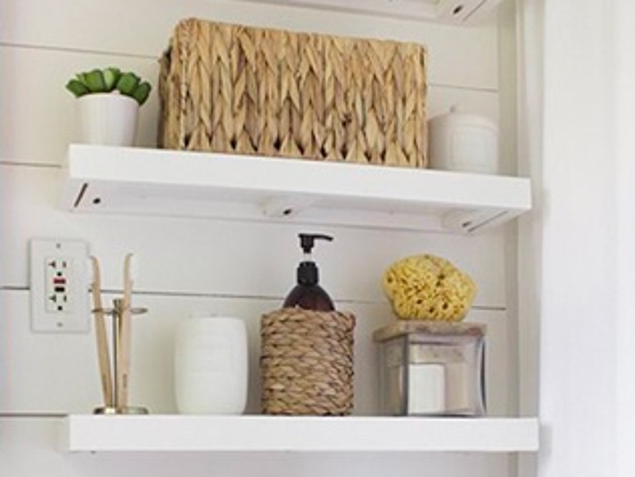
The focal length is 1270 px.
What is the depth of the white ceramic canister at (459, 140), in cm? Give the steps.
Opposite edges: (428, 139), (498, 139)
Real span across the line of sight ≈ 9.8 cm
Apparent span = 498 - 428 = 70 px
Distance = focal length * real span / apparent span = 1270 * 9.8 / 70 = 177.8 cm
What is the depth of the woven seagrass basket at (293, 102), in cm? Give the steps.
Opposite edges: (158, 81), (426, 102)
Real span across the line of sight ≈ 35.2 cm
Apparent span = sqrt((426 - 158)^2 + (102 - 81)^2) = 269 px
Distance = focal length * real span / apparent span = 1270 * 35.2 / 269 = 166.2 cm
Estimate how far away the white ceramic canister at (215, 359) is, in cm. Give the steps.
Opposite edges: (211, 316), (211, 414)
Real span across the line of sight ≈ 12.4 cm
Apparent span = 414 - 316 = 98 px
Distance = focal length * real span / apparent span = 1270 * 12.4 / 98 = 160.7 cm
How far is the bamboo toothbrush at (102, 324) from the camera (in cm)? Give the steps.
Opposite edges: (94, 256), (109, 410)
Real span across the line of sight ≈ 19.5 cm
Apparent span = sqrt((109 - 94)^2 + (410 - 256)^2) = 155 px
Distance = focal length * real span / apparent span = 1270 * 19.5 / 155 = 159.8 cm
